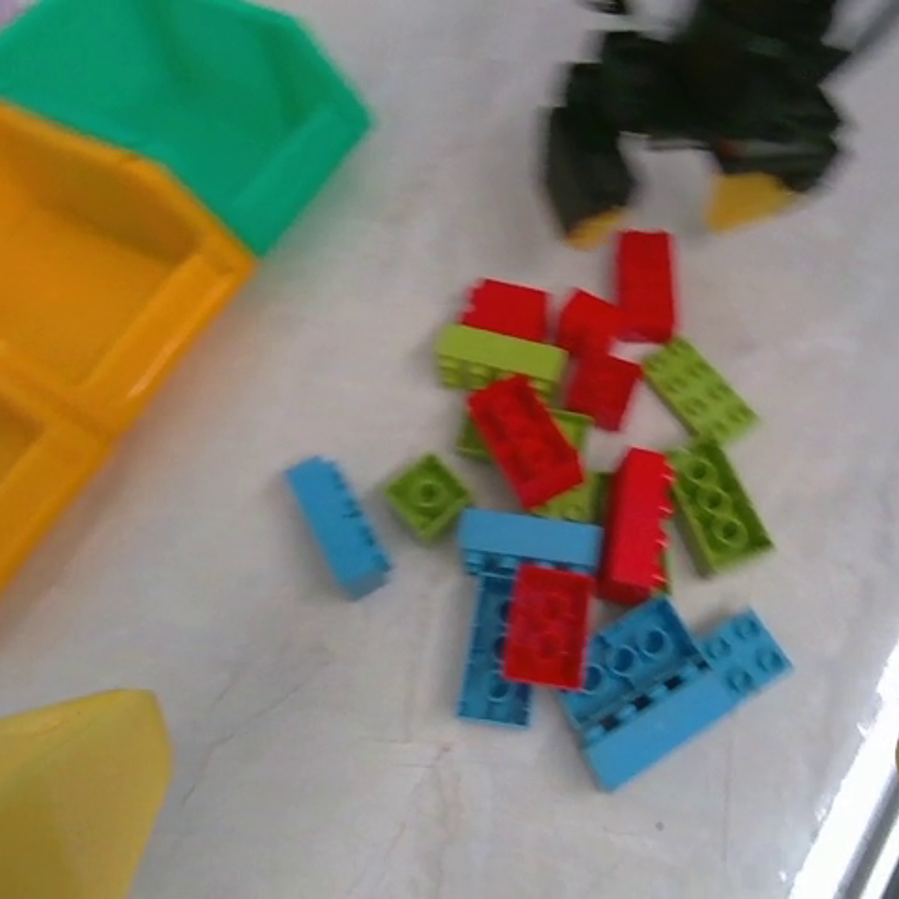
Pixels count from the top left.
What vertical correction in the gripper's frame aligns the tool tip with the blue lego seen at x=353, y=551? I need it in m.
down 0.111 m

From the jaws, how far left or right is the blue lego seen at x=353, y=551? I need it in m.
left 0.078 m

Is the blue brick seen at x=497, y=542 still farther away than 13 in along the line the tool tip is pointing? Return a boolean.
false

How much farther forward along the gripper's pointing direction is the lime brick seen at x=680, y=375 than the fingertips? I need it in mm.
299 mm

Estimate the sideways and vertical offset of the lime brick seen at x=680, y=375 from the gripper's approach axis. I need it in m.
right 0.081 m and down 0.062 m

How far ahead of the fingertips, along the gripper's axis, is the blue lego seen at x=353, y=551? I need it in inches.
8.1 in

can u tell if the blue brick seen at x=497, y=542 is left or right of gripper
left

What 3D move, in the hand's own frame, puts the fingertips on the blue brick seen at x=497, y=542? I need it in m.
left 0.013 m, down 0.108 m and forward 0.210 m

